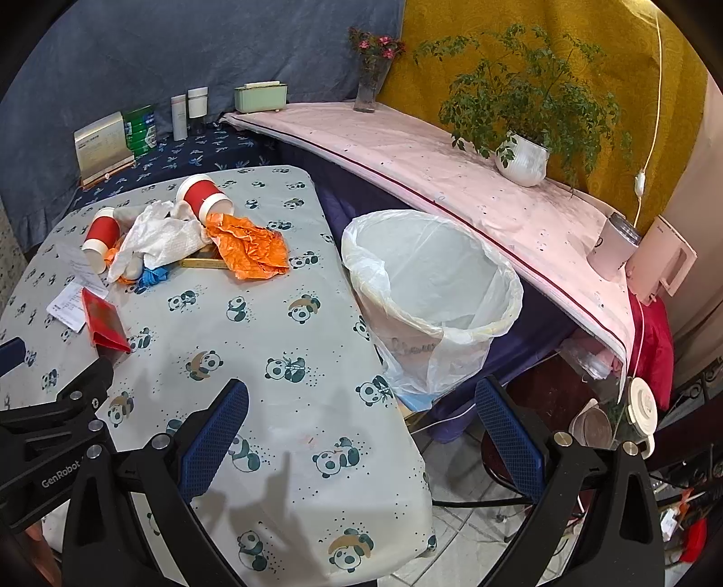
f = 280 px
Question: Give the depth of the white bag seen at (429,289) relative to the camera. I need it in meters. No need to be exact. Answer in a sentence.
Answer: Seen from the camera, the white bag seen at (429,289) lies at a depth of 0.52 meters.

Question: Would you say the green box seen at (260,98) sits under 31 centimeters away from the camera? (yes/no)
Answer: No.

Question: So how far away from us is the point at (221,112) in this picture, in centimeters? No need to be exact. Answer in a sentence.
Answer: In this image, the depth of the point at (221,112) is roughly 84 centimeters.

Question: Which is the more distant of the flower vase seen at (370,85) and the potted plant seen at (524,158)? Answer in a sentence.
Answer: Of the flower vase seen at (370,85) and the potted plant seen at (524,158), the camera is farther from the flower vase.

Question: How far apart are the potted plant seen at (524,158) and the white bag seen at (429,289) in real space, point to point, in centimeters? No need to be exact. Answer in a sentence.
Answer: In the real scene, the potted plant seen at (524,158) and the white bag seen at (429,289) are separated by 48 centimeters, point to point.

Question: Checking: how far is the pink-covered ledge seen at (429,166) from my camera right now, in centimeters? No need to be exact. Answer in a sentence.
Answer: The pink-covered ledge seen at (429,166) appears at a camera distance of 57 centimeters.

